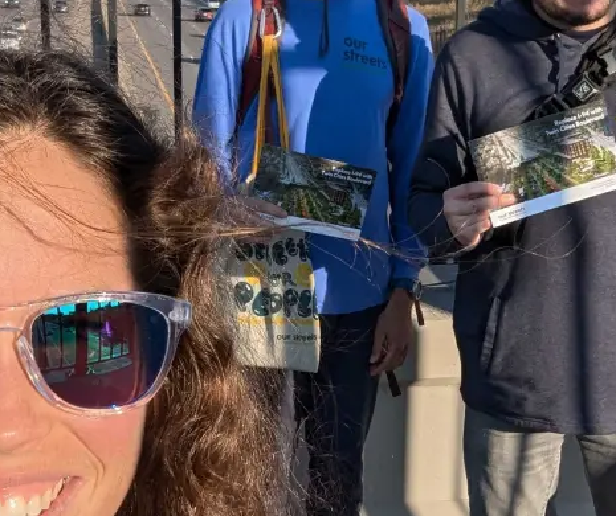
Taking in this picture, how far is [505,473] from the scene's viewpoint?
2.53 m

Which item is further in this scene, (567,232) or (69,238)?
(567,232)

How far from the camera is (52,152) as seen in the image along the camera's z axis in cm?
124

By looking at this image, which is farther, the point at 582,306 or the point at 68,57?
the point at 582,306

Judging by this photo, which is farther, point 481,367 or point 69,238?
point 481,367

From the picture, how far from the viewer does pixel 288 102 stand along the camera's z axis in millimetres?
2867

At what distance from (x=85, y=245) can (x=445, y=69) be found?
1.45 metres

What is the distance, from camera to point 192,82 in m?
3.54

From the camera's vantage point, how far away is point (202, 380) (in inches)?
56.8

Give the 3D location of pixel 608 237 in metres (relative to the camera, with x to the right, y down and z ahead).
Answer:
(0.67, -0.05, 2.37)

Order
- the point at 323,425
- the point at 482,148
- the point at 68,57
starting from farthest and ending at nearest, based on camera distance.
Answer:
the point at 323,425 → the point at 482,148 → the point at 68,57

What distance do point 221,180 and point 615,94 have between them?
1208mm

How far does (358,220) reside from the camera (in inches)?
109

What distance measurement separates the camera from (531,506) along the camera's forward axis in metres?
2.54

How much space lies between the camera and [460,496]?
3.60 m

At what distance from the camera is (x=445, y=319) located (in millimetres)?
3490

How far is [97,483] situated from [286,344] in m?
1.63

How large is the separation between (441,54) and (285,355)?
0.89 m

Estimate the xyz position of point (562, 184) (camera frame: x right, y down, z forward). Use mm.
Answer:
(545, -158, 2297)

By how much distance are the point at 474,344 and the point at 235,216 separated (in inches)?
46.3

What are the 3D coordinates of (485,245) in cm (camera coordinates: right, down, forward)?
(41, -3, 246)

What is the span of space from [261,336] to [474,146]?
32.9 inches

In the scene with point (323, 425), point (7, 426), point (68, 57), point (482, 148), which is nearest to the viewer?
point (7, 426)
